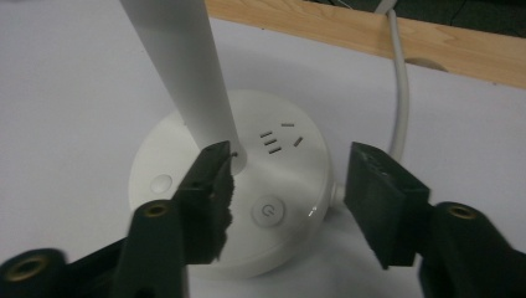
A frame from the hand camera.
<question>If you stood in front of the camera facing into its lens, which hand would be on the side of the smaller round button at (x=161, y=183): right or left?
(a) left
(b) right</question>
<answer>b</answer>
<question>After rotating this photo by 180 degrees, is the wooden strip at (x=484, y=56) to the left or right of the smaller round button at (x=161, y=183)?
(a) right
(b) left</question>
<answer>b</answer>
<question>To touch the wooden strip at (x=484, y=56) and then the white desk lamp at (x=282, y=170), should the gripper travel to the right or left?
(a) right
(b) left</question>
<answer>b</answer>
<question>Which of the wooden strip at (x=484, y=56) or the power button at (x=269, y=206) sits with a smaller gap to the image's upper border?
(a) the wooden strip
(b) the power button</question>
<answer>a</answer>
